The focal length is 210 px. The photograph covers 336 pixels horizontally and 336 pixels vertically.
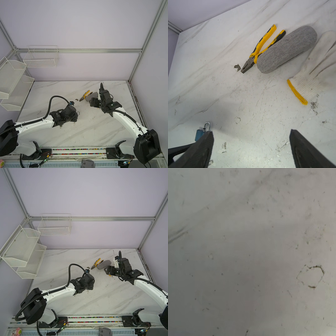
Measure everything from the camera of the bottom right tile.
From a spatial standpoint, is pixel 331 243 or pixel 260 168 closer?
pixel 331 243

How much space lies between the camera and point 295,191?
199 mm

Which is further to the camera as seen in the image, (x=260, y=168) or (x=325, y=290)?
(x=260, y=168)

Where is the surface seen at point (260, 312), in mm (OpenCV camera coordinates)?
(8, 47, 182)

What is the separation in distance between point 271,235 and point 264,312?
0.063 m

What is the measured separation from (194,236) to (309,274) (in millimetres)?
98

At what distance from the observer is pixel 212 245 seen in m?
0.197

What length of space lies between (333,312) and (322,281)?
0.090 ft

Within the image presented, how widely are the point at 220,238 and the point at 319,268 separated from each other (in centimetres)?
8.7

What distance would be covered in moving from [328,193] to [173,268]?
143 millimetres

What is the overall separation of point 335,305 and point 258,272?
7.3 cm

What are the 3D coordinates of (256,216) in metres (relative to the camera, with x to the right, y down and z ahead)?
(0.006, -0.029, 0.198)

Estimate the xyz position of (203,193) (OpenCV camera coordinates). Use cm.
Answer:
(-3.5, -4.5, 20.6)

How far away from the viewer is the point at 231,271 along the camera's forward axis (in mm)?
191

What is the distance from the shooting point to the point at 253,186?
0.203 m

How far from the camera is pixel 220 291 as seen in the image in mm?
189

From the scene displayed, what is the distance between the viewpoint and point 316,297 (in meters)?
0.178

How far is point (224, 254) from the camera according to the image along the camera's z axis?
0.194 metres

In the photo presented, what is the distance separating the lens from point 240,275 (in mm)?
190

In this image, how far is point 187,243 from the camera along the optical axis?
199mm
